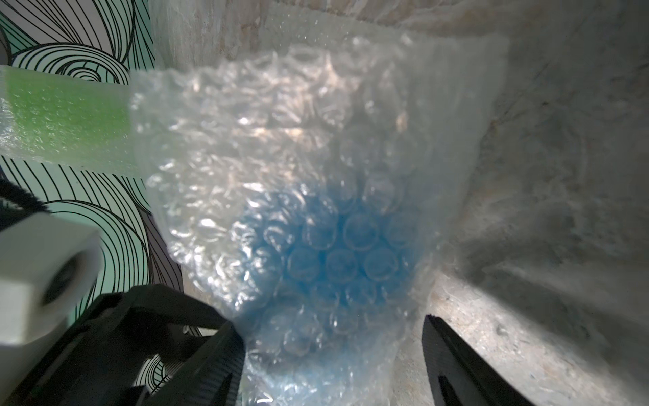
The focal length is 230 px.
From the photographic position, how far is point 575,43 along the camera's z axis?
7.4 centimetres

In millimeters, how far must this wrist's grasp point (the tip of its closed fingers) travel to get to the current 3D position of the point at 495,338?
73

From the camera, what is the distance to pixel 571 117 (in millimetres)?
77

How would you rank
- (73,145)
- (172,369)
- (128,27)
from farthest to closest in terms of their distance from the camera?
(128,27)
(73,145)
(172,369)

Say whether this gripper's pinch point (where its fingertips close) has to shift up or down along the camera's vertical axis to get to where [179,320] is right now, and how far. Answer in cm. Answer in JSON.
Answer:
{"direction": "down", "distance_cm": 2.1}

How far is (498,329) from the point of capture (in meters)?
0.100

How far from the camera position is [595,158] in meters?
0.075

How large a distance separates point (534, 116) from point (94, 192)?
2.243 ft

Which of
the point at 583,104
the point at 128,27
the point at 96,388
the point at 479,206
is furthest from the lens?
the point at 128,27

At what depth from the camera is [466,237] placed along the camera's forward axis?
4.07 inches

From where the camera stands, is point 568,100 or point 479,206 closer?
point 568,100

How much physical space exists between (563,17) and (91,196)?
0.693 m

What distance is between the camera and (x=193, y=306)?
153 millimetres

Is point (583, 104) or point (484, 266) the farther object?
point (484, 266)

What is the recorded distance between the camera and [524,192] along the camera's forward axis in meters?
0.088

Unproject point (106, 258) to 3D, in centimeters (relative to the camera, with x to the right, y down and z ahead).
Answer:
(-49.2, 11.7, 49.8)

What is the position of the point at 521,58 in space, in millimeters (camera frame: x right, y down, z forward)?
(70, -49, 84)

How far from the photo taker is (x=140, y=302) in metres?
0.143

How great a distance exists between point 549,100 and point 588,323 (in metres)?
0.075

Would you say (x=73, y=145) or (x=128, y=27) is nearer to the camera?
(x=73, y=145)

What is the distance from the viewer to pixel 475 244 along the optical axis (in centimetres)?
10.1

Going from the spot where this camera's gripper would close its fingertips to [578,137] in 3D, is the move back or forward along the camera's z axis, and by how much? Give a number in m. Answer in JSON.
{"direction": "back", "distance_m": 0.019}

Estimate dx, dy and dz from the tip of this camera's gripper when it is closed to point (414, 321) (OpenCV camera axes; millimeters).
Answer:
(45, 10, 28)

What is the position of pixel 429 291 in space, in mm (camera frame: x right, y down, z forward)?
(51, 44, 118)

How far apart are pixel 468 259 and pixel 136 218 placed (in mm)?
659

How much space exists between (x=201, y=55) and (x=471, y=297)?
14.10 inches

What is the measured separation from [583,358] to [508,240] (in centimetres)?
4.5
